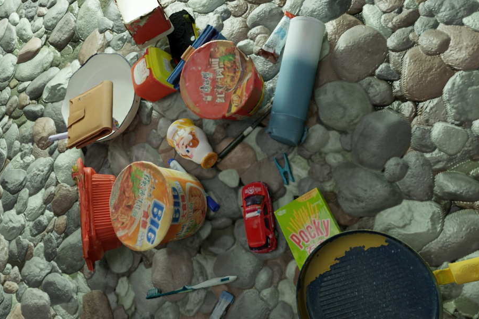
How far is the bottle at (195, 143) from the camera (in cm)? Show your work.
Edges: (171, 123), (213, 165)
Physical span: about 11.0 cm
Apparent span = sqrt((213 - 171)^2 + (165 - 123)^2) = 59 px
Focal length: about 480 px
Depth = focal length * physical span / apparent span = 480 * 11.0 / 59 = 89.5 cm
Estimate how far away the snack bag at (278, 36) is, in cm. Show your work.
Edges: (292, 13), (265, 58)
Physical span: about 9.7 cm
Apparent span = sqrt((292 - 265)^2 + (58 - 13)^2) = 52 px
Depth = focal length * physical span / apparent span = 480 * 9.7 / 52 = 89.5 cm
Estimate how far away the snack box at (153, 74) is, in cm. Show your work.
Edges: (153, 46), (153, 102)
Physical span: about 11.2 cm
Apparent span = 102 - 46 = 56 px
Depth = focal length * physical span / apparent span = 480 * 11.2 / 56 = 96.0 cm
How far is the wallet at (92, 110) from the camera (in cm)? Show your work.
Edges: (110, 81), (67, 148)
Physical span: about 16.2 cm
Apparent span = sqrt((110 - 67)^2 + (148 - 81)^2) = 80 px
Depth = focal length * physical span / apparent span = 480 * 16.2 / 80 = 97.2 cm
